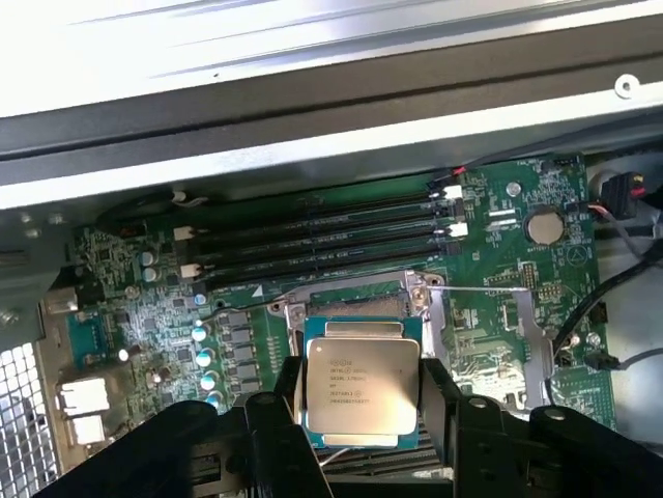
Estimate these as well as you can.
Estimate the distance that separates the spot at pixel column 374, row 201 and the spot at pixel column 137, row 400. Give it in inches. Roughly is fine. 7
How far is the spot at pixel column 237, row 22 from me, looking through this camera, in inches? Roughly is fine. 10
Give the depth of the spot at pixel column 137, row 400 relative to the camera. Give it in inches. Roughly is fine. 10
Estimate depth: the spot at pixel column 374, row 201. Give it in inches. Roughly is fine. 9
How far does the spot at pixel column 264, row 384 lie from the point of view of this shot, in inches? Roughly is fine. 9
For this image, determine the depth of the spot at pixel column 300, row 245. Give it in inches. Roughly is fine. 9
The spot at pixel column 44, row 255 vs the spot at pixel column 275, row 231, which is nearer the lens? spot at pixel column 44, row 255
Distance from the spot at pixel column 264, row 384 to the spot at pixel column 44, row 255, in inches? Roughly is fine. 5
